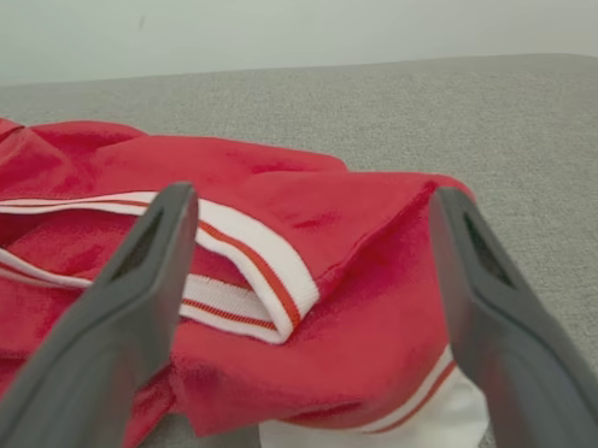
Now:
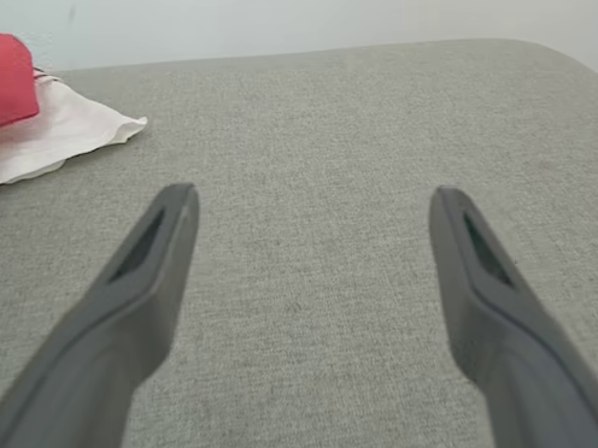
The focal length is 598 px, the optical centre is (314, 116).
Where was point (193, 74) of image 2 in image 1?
[262, 83]
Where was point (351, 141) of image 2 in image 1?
[423, 154]
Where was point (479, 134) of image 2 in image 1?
[554, 151]
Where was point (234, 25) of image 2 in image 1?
[297, 36]
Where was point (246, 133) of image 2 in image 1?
[317, 142]
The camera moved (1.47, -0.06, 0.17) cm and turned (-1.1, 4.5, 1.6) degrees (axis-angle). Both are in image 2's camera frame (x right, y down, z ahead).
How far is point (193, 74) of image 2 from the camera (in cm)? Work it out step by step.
Match in image 1: (262, 83)
Lens distortion: small
Corrected for the turn = (262, 83) rotated by (1.1, -4.5, -1.6) degrees = (213, 73)
Disparity in x = 213 − 193 = 20 px
Pixels from centre = 213 − 314 = -101 px
Depth = (focal length × move right − pixels from centre × move ahead) ÷ disparity = (598 × 1.47 − (-101) × 0.17) ÷ 20 = (879.06 − (-17.17)) ÷ 20 = 896.23 ÷ 20 = 44.8 cm
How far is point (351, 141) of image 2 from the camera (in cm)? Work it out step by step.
Match in image 1: (423, 154)
Lens distortion: small
Corrected for the turn = (423, 154) rotated by (1.1, -4.5, -1.6) degrees = (376, 140)
Disparity in x = 376 − 351 = 25 px
Pixels from centre = 376 − 314 = 62 px
Depth = (focal length × move right − pixels from centre × move ahead) ÷ disparity = (598 × 1.47 − 62 × 0.17) ÷ 25 = (879.06 − 10.54) ÷ 25 = 868.52 ÷ 25 = 34.7 cm
